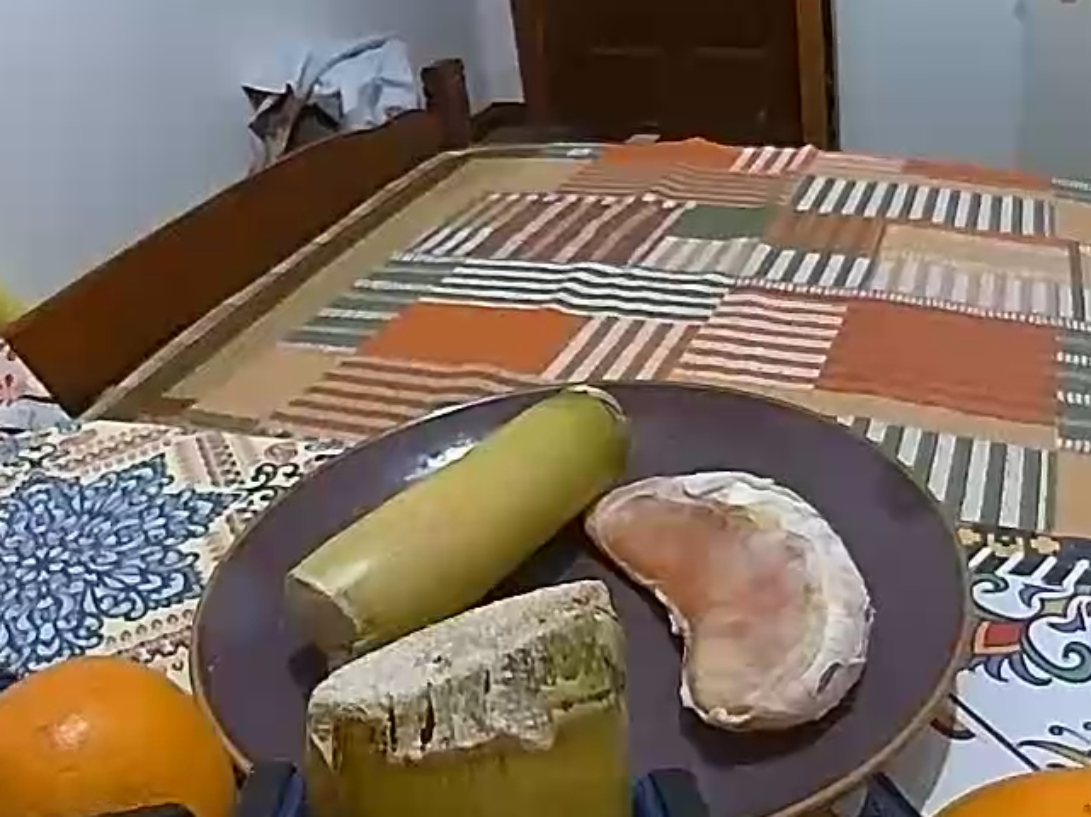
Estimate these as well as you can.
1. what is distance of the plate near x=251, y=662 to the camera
26.2 centimetres.
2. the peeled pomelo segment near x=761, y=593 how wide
4.5 centimetres.
